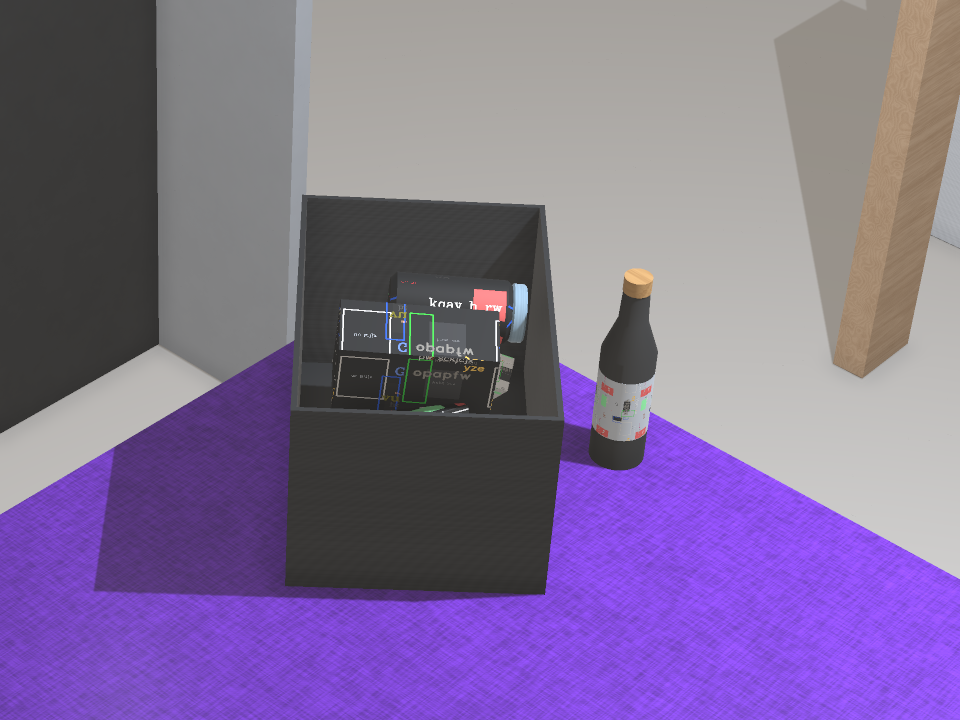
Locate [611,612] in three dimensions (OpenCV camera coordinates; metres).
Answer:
(0.131, 0.252, 2.483)

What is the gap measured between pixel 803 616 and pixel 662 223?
87.14 inches

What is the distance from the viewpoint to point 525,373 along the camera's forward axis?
277.2 centimetres

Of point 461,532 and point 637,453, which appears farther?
point 637,453

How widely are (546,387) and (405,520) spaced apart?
8.02 inches

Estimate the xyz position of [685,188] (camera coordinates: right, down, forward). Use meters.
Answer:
(0.392, -0.327, 4.758)

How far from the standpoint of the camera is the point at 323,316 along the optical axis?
9.011 ft

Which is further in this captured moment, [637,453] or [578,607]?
[637,453]

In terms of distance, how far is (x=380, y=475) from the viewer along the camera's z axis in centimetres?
240.2

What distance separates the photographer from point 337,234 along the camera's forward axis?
2684mm

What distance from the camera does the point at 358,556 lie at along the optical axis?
2.461 m

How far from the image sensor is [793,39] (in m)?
5.272

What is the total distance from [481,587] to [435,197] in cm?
224.6

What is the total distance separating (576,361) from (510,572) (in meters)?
1.815

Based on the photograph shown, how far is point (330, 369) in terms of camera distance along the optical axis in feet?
9.104

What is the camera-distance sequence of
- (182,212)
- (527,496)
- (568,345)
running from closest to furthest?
(527,496) → (182,212) → (568,345)

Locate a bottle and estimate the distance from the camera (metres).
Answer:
(625, 380), 2.598 metres

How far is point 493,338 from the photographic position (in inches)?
97.41
